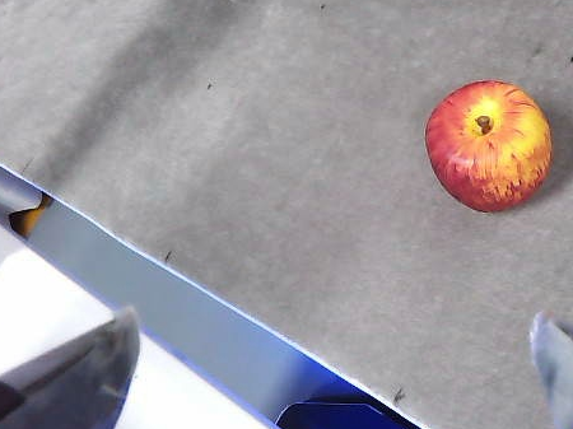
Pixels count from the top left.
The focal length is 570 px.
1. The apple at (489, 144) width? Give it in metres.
0.074 m.
